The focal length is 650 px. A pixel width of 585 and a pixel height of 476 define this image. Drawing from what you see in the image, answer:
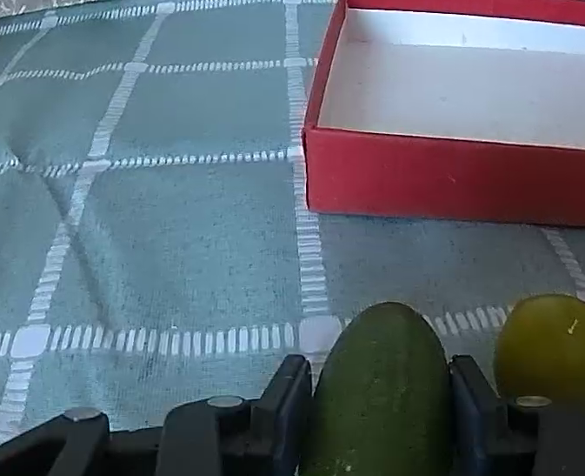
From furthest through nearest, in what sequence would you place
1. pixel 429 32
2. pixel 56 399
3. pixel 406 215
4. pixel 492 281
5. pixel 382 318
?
pixel 429 32 > pixel 406 215 > pixel 492 281 > pixel 56 399 > pixel 382 318

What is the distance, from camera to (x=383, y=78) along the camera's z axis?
12.76 inches

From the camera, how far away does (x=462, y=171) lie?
0.212m

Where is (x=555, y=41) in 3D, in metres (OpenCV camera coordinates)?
(0.154, -0.117, 0.351)

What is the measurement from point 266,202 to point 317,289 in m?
0.051

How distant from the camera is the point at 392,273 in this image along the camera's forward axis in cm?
20.9

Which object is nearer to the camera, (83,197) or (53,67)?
(83,197)

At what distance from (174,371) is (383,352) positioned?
0.235 feet

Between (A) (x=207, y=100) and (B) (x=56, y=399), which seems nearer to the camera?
(B) (x=56, y=399)

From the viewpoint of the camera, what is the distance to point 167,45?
0.380 meters

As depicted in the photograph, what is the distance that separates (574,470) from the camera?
0.076 metres

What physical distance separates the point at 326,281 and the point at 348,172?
38mm

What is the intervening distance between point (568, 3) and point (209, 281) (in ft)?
0.916

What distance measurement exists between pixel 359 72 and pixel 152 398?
21.9cm

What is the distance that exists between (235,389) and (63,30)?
33.5cm

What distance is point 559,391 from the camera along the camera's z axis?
13.9 centimetres

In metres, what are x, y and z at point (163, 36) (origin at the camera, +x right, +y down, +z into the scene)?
(-0.083, -0.125, 0.391)

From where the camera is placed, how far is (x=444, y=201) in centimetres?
22.1

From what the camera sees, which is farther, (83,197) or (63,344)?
(83,197)

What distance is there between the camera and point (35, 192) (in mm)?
254

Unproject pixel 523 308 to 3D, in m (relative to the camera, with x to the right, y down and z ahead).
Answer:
(0.056, 0.018, 0.151)

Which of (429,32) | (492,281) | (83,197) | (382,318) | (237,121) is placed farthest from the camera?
(429,32)

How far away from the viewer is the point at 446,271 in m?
0.208
